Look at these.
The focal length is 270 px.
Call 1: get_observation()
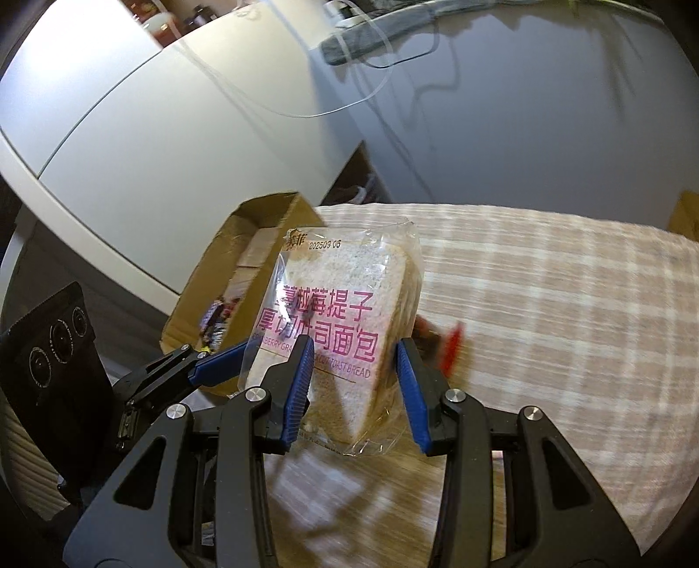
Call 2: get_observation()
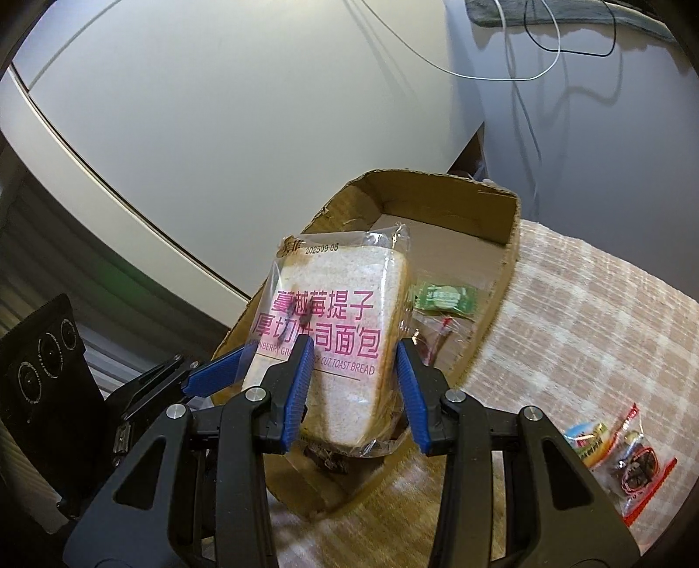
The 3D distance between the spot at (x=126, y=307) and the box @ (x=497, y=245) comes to 0.48 m.
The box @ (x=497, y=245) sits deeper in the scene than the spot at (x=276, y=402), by 0.13 m.
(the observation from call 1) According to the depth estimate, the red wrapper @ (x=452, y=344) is 0.18 m from the camera.
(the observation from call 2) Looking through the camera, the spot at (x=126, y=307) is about 0.30 m away.
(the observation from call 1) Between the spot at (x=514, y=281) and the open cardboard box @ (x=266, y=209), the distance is 0.35 m.
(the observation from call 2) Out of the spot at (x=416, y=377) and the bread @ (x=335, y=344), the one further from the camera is the bread @ (x=335, y=344).
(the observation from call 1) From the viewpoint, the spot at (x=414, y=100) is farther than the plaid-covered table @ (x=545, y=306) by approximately 0.37 m.
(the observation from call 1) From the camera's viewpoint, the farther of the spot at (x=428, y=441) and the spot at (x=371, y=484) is the spot at (x=371, y=484).
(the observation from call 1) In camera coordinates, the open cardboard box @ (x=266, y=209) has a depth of 0.39 m.
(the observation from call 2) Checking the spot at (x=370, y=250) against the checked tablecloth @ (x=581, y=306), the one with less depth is the spot at (x=370, y=250).
